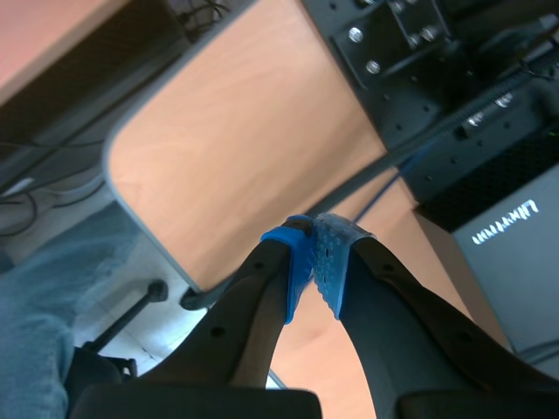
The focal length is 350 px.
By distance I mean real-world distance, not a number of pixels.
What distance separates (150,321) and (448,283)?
0.98 m

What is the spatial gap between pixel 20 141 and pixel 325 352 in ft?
1.58

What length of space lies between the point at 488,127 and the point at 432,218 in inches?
4.10

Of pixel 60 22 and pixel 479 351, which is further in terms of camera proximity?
pixel 60 22

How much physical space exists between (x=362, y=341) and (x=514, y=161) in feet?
0.96

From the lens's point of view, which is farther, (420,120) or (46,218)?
(46,218)

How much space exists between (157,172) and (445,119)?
0.26 m

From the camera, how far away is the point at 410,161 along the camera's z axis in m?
0.33

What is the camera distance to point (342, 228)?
0.12 meters

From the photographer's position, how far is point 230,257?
352mm

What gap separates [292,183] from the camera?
13.24 inches

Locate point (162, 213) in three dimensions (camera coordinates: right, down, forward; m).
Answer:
(-0.116, -0.003, 0.334)

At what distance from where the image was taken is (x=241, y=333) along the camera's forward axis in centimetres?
7.1

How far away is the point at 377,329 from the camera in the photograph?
9.2cm

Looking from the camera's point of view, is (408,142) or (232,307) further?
(408,142)

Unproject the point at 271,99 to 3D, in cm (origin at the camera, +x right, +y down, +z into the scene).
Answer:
(-1.0, -10.6, 31.3)

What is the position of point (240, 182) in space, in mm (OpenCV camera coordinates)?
(-40, -33, 332)

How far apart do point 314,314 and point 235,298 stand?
0.31 metres

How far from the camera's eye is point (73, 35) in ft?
0.99

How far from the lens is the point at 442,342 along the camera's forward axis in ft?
0.22

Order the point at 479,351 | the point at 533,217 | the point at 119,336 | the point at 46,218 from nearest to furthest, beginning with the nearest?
the point at 479,351
the point at 533,217
the point at 46,218
the point at 119,336

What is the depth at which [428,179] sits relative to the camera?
338 mm

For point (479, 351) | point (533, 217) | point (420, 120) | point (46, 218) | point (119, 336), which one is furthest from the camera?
point (119, 336)
